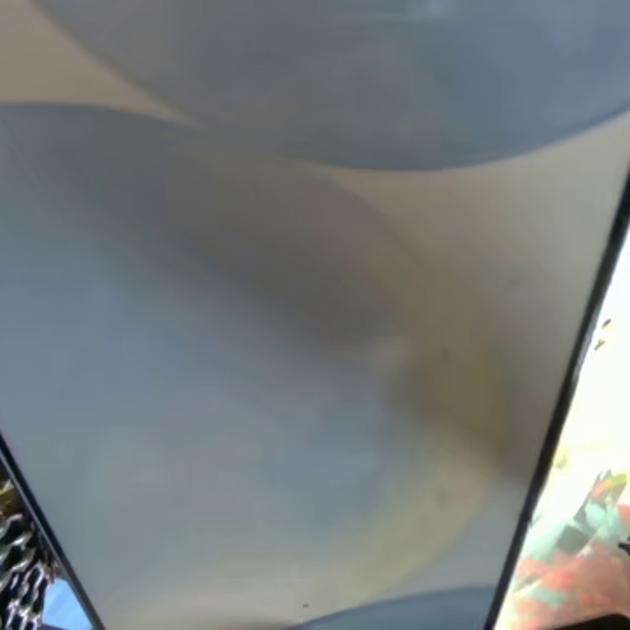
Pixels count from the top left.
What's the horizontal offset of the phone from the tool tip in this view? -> Left 0.7 centimetres.
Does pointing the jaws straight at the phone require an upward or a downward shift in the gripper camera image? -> Up.
